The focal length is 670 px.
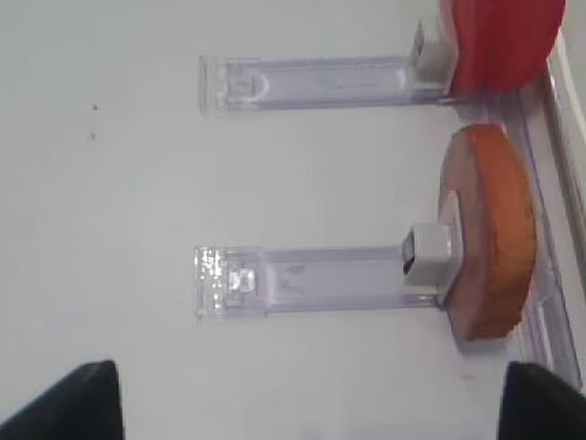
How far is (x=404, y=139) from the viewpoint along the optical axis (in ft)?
1.262

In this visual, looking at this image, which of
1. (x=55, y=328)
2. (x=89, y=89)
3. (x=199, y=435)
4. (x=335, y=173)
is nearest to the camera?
(x=199, y=435)

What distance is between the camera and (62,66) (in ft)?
1.354

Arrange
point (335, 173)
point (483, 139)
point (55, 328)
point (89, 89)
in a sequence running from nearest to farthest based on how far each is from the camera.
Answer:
1. point (483, 139)
2. point (55, 328)
3. point (335, 173)
4. point (89, 89)

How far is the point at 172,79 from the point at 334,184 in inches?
4.75

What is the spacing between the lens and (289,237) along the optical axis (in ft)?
1.173

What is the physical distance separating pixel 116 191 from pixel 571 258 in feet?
0.812

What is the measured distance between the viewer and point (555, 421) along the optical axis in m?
0.093

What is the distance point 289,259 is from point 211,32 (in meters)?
0.163

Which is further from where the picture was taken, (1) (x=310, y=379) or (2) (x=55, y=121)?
(2) (x=55, y=121)

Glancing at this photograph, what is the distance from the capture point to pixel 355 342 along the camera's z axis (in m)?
0.331

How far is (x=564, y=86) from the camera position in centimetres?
39.9

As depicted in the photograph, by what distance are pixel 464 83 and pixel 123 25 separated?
0.705 feet

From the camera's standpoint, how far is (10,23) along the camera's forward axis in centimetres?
42.9

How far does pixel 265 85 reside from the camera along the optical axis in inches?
15.87

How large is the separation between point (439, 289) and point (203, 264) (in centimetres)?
12.2

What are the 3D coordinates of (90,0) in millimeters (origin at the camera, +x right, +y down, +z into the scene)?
(-130, -141, 436)

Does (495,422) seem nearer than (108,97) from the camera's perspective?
Yes

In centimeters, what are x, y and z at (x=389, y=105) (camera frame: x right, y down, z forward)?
(5.7, -6.8, 39.5)

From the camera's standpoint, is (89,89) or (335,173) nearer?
(335,173)

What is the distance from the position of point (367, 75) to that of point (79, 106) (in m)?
0.172

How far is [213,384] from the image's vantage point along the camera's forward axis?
0.324 meters

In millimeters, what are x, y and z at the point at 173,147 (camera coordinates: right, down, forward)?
(-68, -41, 384)
